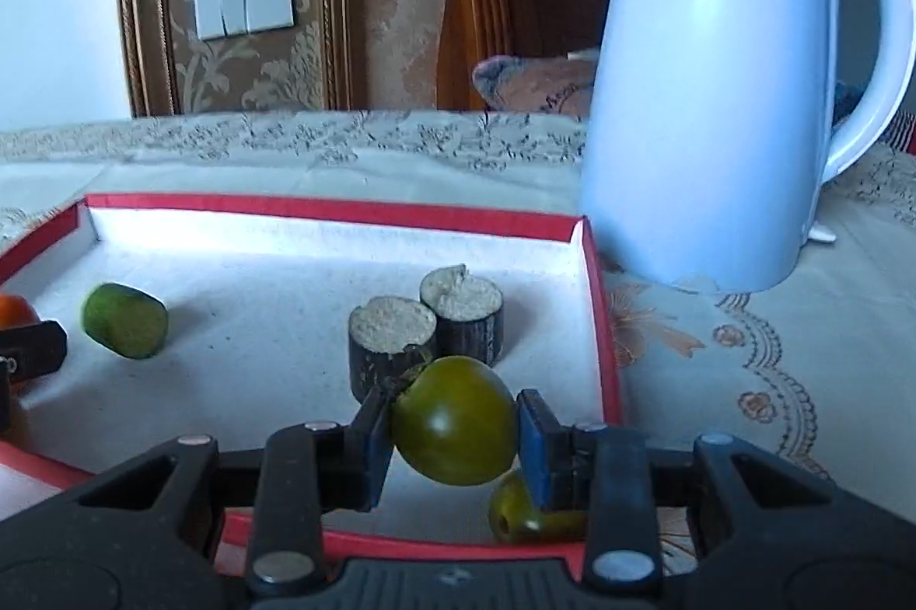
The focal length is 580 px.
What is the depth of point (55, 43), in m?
0.747
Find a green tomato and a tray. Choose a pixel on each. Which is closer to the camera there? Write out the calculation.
Green tomato: pixel (452, 425), depth ≈ 12.5 cm
Tray: pixel (261, 281), depth ≈ 29.9 cm
Depths: 12.5 < 29.9
Closer: green tomato
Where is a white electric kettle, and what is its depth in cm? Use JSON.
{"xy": [711, 151], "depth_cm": 27.7}
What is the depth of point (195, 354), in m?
0.249
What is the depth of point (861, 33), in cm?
257.7
